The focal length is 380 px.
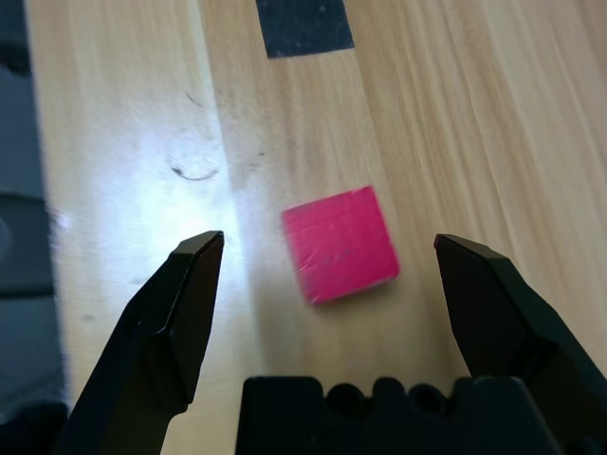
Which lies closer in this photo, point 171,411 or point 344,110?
point 171,411

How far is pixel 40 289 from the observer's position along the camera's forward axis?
0.576 ft

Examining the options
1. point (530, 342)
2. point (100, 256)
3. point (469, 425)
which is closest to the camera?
point (469, 425)

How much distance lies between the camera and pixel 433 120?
0.204 m

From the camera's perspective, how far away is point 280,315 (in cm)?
18.0

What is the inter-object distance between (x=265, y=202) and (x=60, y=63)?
0.131 meters

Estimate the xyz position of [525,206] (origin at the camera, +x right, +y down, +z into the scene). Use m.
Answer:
(0.121, -0.011, 0.196)

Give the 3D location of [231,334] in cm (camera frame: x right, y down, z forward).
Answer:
(-3.1, 5.1, 17.7)

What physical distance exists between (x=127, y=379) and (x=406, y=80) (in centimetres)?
19.9

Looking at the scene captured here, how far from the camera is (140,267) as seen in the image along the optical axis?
0.592 ft

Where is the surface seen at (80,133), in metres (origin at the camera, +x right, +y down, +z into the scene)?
(-0.112, -0.048, 0.190)

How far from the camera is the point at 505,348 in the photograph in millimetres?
86

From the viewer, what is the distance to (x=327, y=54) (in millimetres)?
206

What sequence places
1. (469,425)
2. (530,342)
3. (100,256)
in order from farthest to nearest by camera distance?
(100,256), (530,342), (469,425)

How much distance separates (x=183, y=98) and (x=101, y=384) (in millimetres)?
164

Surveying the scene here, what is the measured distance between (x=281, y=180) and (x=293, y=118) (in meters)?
0.035

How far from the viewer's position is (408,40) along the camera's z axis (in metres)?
0.211

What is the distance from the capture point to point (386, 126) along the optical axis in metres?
0.202

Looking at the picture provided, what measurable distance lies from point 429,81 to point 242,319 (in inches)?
6.42

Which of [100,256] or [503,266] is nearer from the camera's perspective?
[503,266]

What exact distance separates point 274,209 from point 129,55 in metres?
0.115

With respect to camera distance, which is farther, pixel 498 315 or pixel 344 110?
pixel 344 110

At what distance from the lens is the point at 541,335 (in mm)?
77
